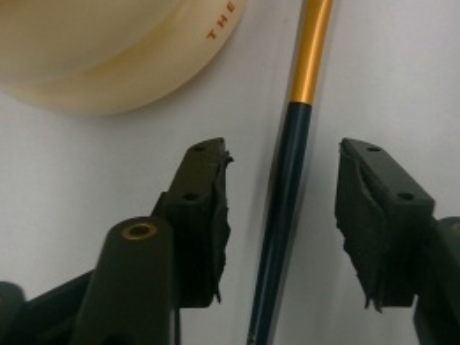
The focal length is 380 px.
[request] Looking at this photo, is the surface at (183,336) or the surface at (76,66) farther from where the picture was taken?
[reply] surface at (183,336)
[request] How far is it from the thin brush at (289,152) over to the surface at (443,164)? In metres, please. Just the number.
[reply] 0.05
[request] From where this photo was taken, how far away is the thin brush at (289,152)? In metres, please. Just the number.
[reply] 0.12
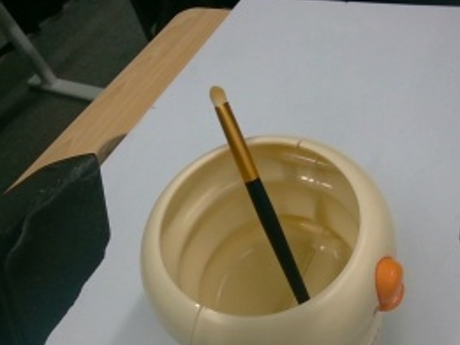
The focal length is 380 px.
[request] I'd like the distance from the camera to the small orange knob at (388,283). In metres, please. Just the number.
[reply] 0.13
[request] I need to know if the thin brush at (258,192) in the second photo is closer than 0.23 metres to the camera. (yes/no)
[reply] Yes.
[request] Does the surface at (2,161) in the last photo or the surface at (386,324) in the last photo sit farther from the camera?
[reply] surface at (2,161) in the last photo
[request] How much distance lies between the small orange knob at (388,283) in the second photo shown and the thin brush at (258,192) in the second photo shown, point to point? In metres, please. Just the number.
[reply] 0.07
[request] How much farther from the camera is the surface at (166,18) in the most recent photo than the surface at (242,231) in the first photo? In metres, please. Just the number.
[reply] 1.27
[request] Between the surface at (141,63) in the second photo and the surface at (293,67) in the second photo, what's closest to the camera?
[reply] surface at (293,67) in the second photo
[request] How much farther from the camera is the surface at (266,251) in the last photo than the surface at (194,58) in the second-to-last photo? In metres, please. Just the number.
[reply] 0.13
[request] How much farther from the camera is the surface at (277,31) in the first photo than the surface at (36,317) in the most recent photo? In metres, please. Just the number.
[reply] 0.06
